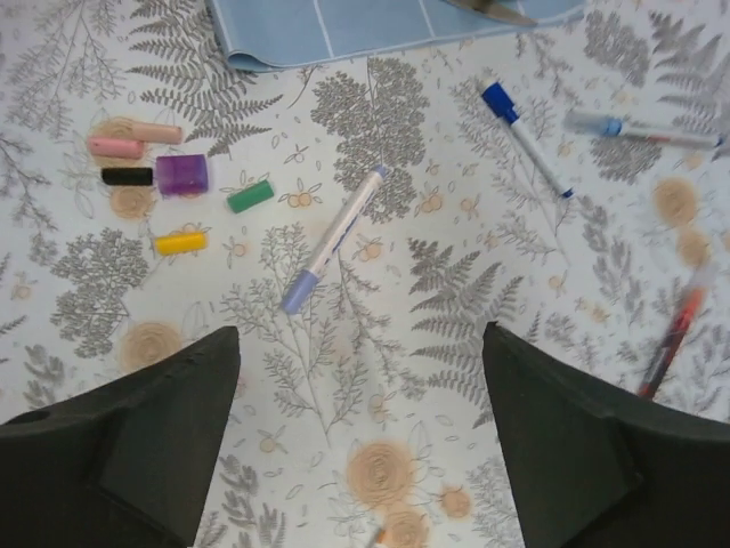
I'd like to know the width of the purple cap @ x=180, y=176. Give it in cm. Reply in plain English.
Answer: The purple cap @ x=180, y=176 has a width of 3.3 cm.
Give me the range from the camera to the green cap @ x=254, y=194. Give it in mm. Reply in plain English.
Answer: From the lens, the green cap @ x=254, y=194 is about 309 mm away.
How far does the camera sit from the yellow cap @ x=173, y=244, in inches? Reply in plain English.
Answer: From where the picture was taken, the yellow cap @ x=173, y=244 is about 11.7 in away.
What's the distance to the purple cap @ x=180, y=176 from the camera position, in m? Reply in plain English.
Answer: The estimated depth of the purple cap @ x=180, y=176 from the camera is 0.298 m.
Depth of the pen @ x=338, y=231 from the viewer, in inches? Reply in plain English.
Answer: From the viewpoint of this photo, the pen @ x=338, y=231 is 12.5 in away.
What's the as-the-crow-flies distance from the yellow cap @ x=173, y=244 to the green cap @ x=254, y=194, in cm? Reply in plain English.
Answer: The green cap @ x=254, y=194 lies at a distance from the yellow cap @ x=173, y=244 of about 6.3 cm.
